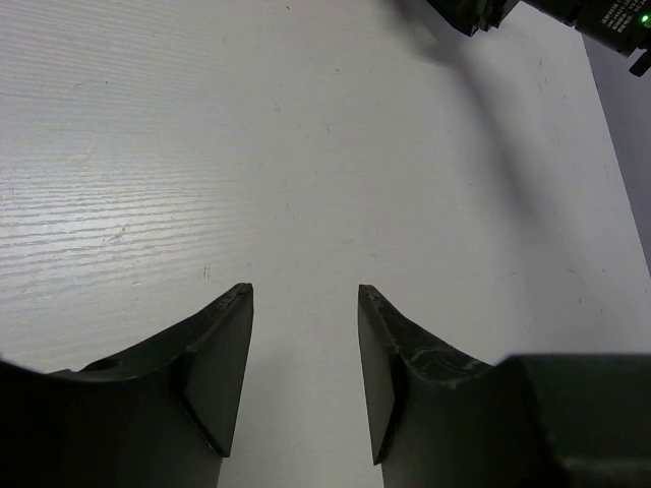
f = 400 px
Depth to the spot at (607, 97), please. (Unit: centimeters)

61.8

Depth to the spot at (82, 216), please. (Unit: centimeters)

19.3

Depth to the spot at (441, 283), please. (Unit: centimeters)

32.5

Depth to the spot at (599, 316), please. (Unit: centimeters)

46.5

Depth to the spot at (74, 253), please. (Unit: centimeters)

18.8

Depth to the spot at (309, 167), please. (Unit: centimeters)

27.4

